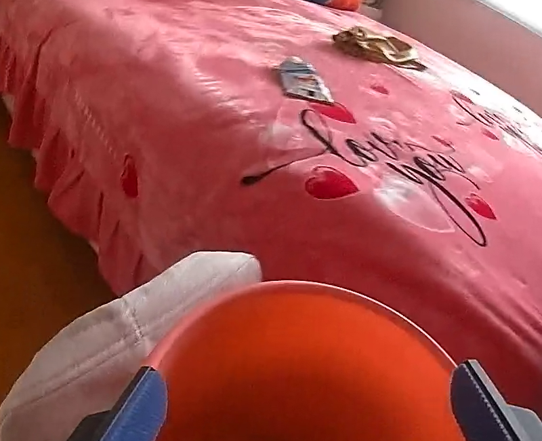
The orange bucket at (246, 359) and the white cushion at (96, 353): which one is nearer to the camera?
the white cushion
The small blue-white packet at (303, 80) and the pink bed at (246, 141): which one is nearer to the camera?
the pink bed
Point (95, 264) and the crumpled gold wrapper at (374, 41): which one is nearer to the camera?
point (95, 264)
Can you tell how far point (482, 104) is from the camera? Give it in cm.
108.0 centimetres
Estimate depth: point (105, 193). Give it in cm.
60.6 centimetres
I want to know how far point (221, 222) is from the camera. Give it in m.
0.440 metres
